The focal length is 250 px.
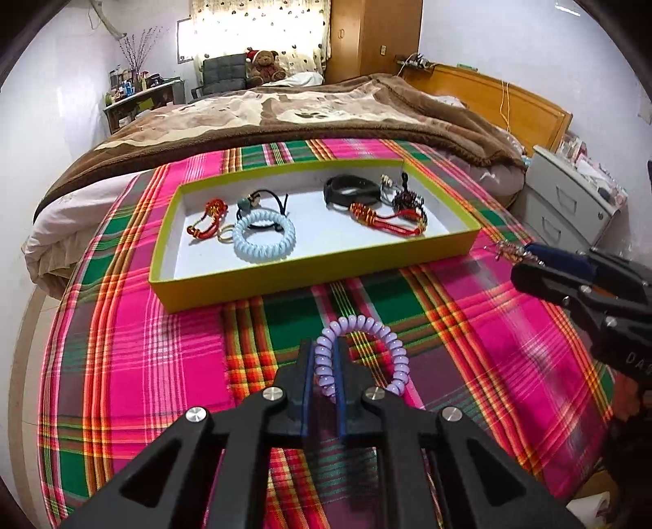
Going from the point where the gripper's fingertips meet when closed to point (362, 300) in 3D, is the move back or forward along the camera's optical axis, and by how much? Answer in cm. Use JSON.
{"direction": "forward", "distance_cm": 5.1}

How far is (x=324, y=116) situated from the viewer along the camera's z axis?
0.815 meters

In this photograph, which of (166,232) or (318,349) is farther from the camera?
(166,232)

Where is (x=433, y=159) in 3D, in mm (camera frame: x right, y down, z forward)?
(201, -218, 384)

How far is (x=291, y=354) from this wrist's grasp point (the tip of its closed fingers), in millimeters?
31

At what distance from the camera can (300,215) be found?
0.241 metres

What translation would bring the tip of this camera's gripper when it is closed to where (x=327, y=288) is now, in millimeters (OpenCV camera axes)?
(4, -28, 56)

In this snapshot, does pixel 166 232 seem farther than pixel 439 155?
No

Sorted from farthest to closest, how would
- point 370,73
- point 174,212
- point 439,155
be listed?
point 370,73, point 439,155, point 174,212

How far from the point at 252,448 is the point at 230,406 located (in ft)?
0.276

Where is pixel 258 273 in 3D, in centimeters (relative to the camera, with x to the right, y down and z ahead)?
(-4.0, -0.4, 15.7)

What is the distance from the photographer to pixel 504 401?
125 mm

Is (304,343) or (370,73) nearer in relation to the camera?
(304,343)

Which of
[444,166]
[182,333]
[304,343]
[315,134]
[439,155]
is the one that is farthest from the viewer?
[315,134]

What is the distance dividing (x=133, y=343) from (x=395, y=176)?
33.3 centimetres

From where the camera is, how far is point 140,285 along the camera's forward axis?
177 mm

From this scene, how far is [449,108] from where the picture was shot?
80.0 centimetres

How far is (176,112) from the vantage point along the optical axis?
971 millimetres

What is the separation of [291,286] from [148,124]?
1.120 meters

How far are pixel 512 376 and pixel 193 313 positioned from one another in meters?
0.241

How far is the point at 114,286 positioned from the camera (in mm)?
172

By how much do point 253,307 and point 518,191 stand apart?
41.86 inches

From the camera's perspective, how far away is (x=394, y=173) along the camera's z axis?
293mm

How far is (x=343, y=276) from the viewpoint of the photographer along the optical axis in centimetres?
18.8

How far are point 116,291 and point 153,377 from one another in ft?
0.327

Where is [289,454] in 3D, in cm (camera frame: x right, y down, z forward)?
(-1.7, 9.3, 11.0)

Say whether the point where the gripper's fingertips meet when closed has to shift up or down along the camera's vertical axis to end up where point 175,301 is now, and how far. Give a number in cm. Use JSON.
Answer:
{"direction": "up", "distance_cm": 1.9}
